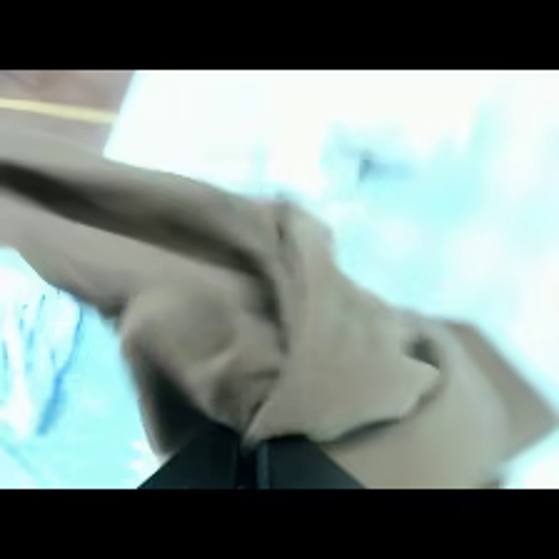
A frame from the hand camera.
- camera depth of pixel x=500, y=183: 49.5cm
